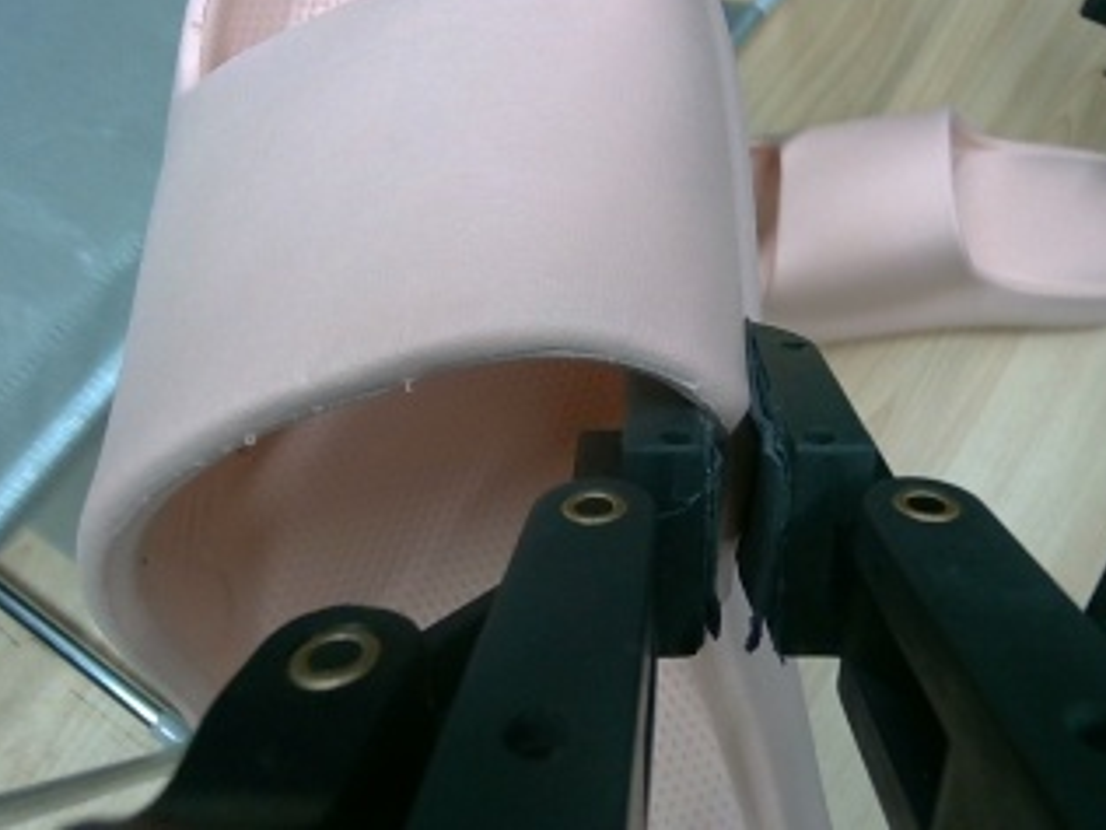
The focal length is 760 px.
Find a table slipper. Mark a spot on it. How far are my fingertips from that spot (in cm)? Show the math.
Where the fingertips would meet: at (695, 377), depth ≈ 10.8 cm
Table slipper: at (936, 225), depth ≈ 30.5 cm
Ahead = object depth − fingertip depth = 30.5 − 10.8 = 19.7 cm
Right of the fingertips ≈ 10.6 cm
Down from the fingertips ≈ -7.0 cm
Straight-line distance = √(ahead² + right² + down²) = √(19.7² + 10.6² + (-7.0)²) = 23.4 cm
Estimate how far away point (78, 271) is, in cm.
36.6
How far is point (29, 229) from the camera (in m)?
0.369
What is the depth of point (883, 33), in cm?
42.0
